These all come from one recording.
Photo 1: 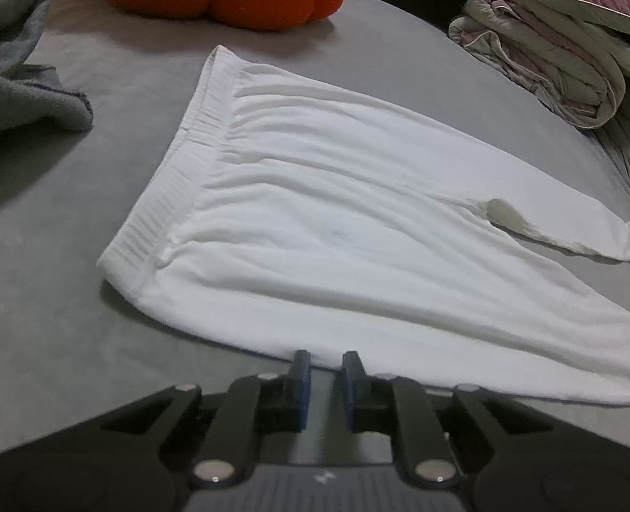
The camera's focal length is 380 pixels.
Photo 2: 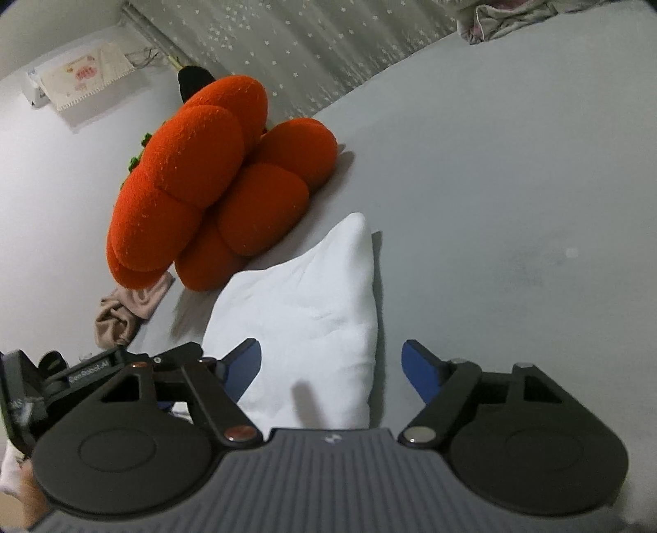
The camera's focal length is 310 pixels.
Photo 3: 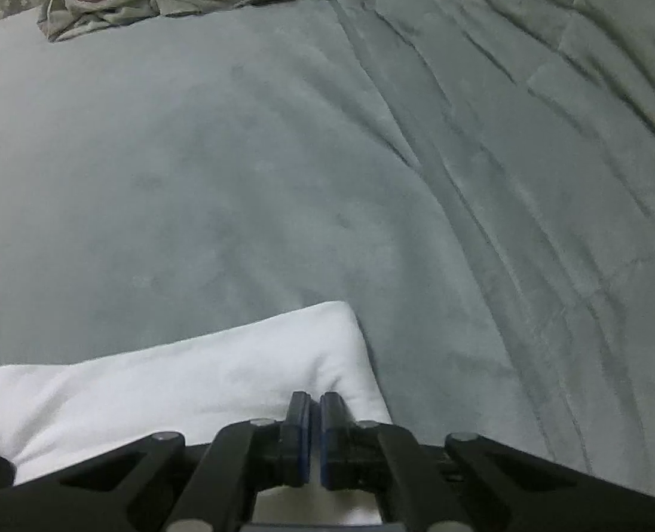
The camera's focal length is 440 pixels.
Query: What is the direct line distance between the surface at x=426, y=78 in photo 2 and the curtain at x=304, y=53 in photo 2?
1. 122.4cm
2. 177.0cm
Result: 2
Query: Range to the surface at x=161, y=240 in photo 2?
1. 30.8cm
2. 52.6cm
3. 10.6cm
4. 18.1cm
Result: 1
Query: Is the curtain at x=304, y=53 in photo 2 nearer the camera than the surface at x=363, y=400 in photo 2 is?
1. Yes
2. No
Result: 2
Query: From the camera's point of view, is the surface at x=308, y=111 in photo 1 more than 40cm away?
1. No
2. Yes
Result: 1
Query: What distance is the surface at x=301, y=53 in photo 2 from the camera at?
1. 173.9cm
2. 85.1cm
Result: 1
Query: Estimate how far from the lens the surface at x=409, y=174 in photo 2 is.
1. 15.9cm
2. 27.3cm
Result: 2
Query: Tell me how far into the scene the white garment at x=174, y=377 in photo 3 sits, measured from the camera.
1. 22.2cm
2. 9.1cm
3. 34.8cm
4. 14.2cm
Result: 4
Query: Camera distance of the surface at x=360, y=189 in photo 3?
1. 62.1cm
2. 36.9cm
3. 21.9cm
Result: 3
